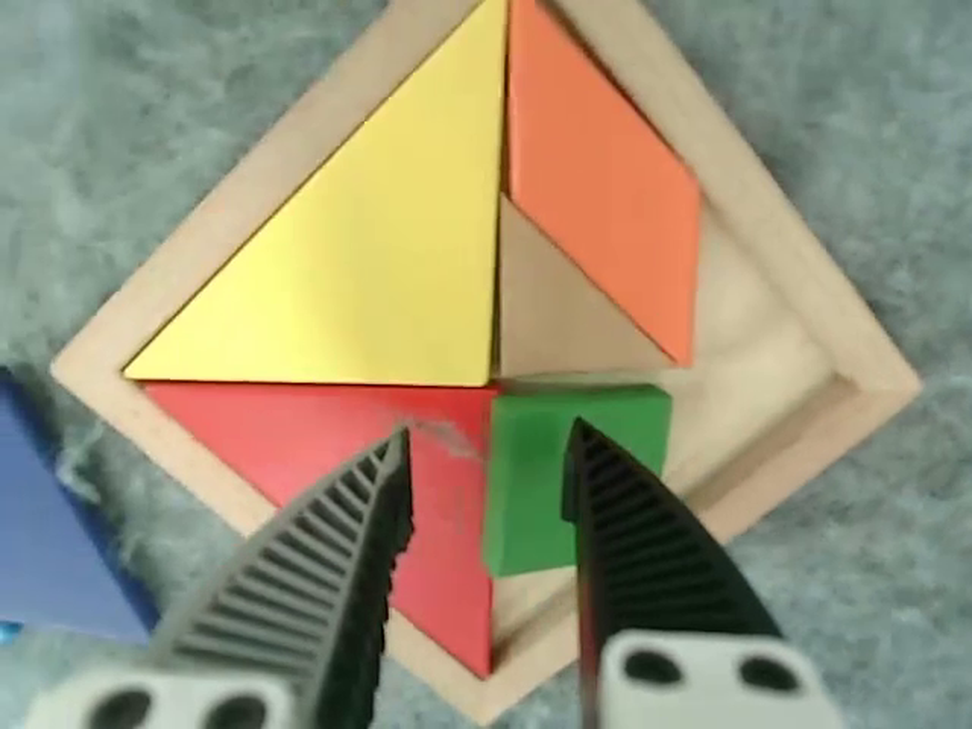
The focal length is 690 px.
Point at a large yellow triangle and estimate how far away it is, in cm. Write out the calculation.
Pixel: (362, 284)
Opposite edges: (308, 180), (489, 357)
Size in pixels = √((489 − 308)² + (357 − 180)²) = 253 px
Real size ≈ 4.3 cm
Distance = focal length × real size / size in pixels = 690 × 4.3 / 253 = 11.7 cm
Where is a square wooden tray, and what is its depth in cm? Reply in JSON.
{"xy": [798, 375], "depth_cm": 13.0}
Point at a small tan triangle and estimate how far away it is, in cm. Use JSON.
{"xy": [562, 327], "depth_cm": 12.1}
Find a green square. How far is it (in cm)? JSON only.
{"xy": [527, 538], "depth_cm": 13.5}
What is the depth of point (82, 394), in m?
0.125
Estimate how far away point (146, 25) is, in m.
0.124
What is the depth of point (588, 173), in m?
0.111
